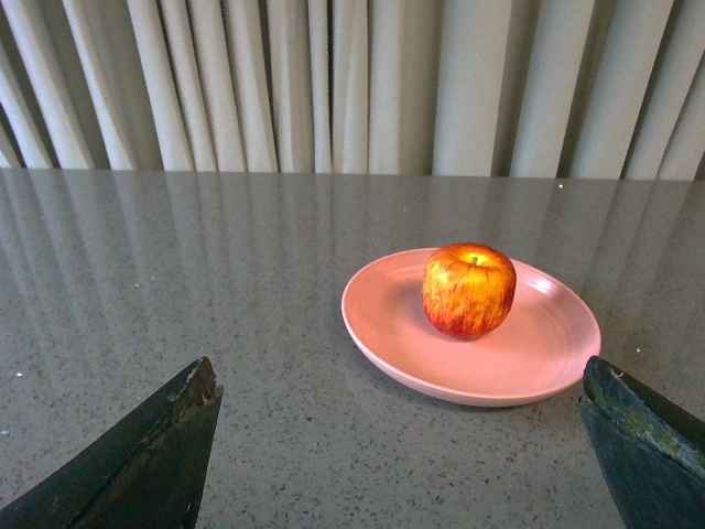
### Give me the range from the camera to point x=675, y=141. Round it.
approximately 27 in

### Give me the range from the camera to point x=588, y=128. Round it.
approximately 27 in

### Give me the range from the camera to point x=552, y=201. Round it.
approximately 25 in

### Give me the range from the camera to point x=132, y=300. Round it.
approximately 15 in

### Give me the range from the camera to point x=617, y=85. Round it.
approximately 25 in

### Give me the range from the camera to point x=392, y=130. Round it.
approximately 27 in

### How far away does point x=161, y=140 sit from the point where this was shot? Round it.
approximately 28 in

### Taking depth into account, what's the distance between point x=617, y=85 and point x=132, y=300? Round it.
approximately 27 in

